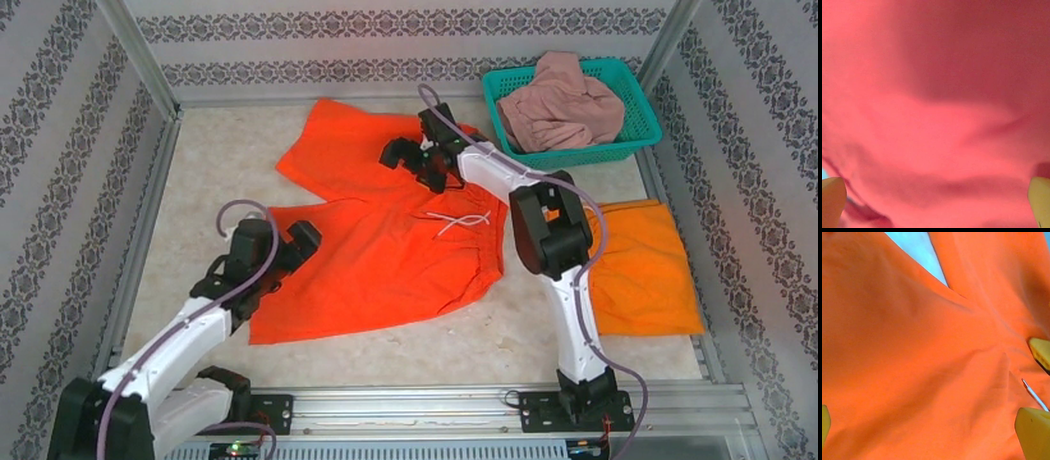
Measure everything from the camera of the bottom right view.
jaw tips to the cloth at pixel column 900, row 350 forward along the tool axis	10.1cm
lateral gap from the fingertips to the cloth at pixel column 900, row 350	Left: 2.2cm
